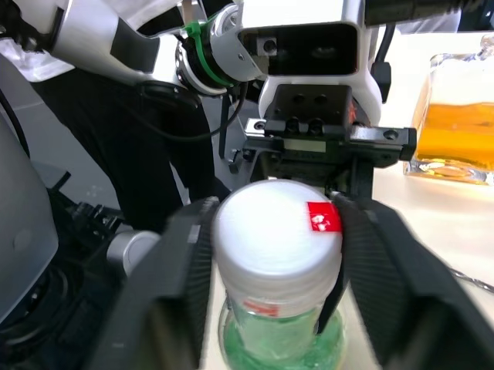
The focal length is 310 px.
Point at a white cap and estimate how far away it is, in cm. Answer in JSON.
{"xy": [276, 229], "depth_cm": 8.6}
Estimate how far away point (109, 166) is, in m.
0.68
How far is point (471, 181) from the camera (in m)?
0.31
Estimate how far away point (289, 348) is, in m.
0.11
